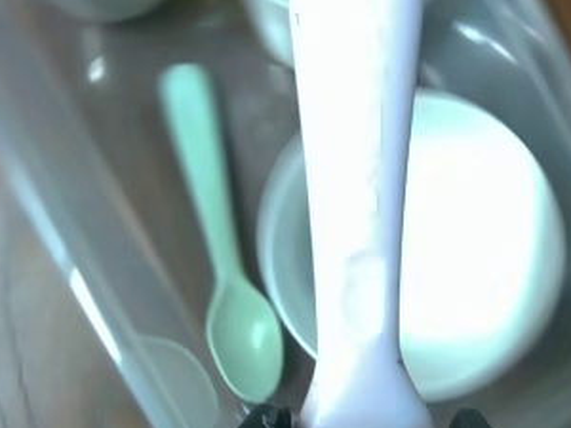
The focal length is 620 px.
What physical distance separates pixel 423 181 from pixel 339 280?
0.16 m

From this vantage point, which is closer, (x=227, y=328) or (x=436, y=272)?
(x=436, y=272)

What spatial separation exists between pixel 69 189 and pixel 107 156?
0.076 feet

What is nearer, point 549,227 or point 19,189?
point 549,227

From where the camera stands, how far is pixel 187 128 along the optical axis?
1.011 feet

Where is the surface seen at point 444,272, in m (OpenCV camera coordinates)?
(0.067, 0.025, 0.252)

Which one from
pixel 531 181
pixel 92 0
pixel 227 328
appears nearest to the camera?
pixel 531 181

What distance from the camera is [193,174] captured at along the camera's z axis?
306 millimetres

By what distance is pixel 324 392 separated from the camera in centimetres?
9.4

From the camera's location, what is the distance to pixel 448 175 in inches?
9.53

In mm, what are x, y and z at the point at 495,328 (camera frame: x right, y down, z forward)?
(85, 46, 239)

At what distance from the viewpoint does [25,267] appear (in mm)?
302

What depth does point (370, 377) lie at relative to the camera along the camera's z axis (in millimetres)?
92

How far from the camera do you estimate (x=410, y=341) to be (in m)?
0.25

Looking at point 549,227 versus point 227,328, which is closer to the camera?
point 549,227

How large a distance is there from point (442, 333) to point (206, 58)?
175mm

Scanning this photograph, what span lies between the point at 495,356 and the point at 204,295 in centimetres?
13.9

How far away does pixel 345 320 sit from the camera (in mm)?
92

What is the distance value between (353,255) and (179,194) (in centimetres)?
22.4

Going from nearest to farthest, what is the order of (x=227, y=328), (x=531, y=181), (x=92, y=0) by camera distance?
(x=531, y=181), (x=92, y=0), (x=227, y=328)

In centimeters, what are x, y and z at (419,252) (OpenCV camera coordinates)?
(5.7, 1.6, 25.4)

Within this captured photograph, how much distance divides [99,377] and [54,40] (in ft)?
0.53

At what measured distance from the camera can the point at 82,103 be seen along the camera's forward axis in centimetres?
31.0
